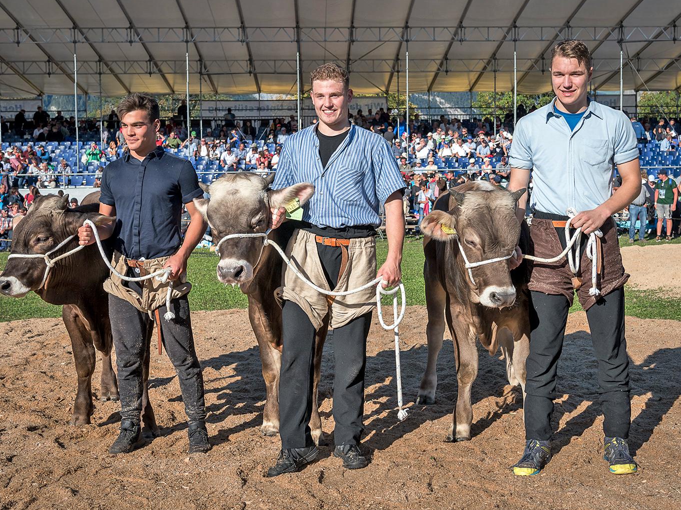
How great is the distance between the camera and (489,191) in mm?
4975

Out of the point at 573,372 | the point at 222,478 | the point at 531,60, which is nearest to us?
the point at 222,478

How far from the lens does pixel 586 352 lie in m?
7.98

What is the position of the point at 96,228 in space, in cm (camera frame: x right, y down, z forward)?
(-176, -19, 516)

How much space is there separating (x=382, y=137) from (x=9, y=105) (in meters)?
36.7

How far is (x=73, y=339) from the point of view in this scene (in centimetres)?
593

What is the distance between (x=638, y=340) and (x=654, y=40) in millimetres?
22079

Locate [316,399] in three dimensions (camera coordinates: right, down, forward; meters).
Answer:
(-0.18, 1.08, 5.30)

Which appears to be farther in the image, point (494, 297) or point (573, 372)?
point (573, 372)

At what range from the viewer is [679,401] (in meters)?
6.11

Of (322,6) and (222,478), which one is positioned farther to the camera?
(322,6)

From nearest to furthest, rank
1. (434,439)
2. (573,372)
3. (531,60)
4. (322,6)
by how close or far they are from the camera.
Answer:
(434,439)
(573,372)
(322,6)
(531,60)

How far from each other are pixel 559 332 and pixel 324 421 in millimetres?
2191

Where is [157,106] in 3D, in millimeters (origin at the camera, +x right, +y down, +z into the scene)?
(-1321, -1072, 5151)

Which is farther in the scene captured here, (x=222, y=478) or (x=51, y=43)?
(x=51, y=43)

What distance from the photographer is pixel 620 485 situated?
14.0ft

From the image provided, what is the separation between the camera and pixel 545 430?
15.1ft

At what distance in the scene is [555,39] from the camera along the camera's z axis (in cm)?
2744

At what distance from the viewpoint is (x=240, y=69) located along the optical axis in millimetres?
31594

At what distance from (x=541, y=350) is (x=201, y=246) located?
18242 millimetres

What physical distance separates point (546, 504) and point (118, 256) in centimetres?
336

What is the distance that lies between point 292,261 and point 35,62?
29954mm

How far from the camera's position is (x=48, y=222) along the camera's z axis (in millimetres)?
5448
